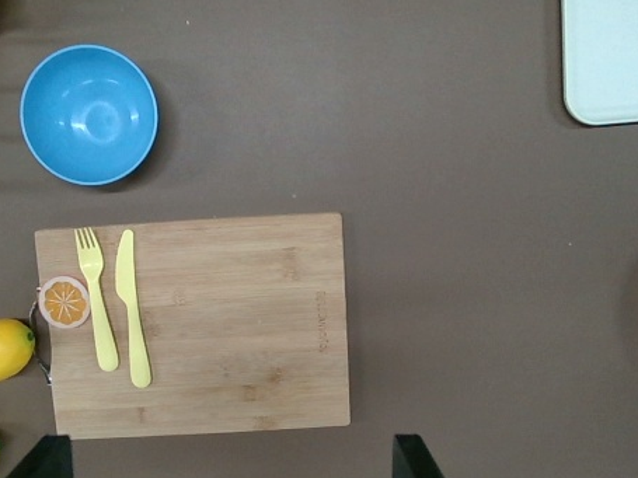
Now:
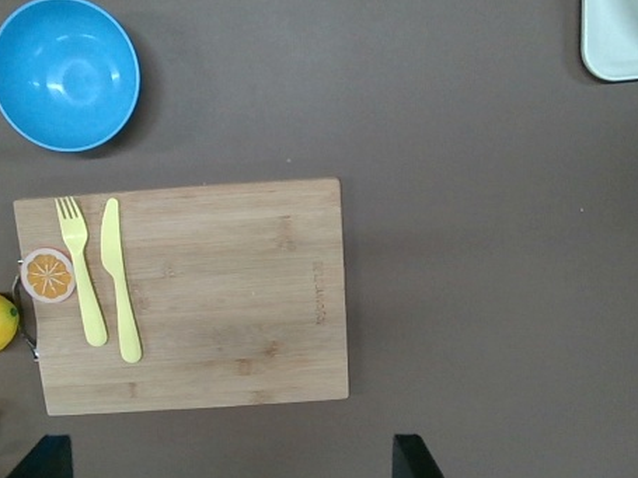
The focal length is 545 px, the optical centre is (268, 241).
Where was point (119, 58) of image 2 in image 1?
[139, 100]
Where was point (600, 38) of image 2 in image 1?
[581, 85]
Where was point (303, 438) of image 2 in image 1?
[306, 464]
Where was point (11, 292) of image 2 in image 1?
[29, 318]
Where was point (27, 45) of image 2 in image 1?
[55, 88]
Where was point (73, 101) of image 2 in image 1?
[95, 139]
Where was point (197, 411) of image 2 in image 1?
[203, 437]
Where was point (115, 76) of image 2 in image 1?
[134, 117]
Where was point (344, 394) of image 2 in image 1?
[345, 421]
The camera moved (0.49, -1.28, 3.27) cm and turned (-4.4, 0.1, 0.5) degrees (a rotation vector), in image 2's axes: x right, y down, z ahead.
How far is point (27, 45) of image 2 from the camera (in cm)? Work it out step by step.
Match in image 1: (55, 88)
Lens distortion: small
Without the rotation = (55, 88) rotated by (4.4, -0.1, -0.5) degrees = (47, 44)
Parallax in x = 47 − 27 = 20 px
Pixels from centre = 47 − 268 = -221 px
Depth = (focal length × move right − pixels from centre × move ahead) ÷ parallax = (545 × 0.49 − (-221) × 3.27) ÷ 20 = (267.05 − (-722.67)) ÷ 20 = 989.72 ÷ 20 = 49.5 cm
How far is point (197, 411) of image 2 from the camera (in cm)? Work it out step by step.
Match in image 1: (203, 437)
Lens distortion: small
Without the rotation = (203, 437) rotated by (4.4, -0.1, -0.5) degrees = (205, 391)
Parallax in y = 391 − 411 = -20 px
Pixels from centre = 391 − 241 = 150 px
Depth = (focal length × move down − pixels from centre × move ahead) ÷ parallax = (545 × (-1.28) − 150 × 3.27) ÷ (-20) = (-697.6 − 490.5) ÷ (-20) = -1188.1 ÷ (-20) = 59.4 cm
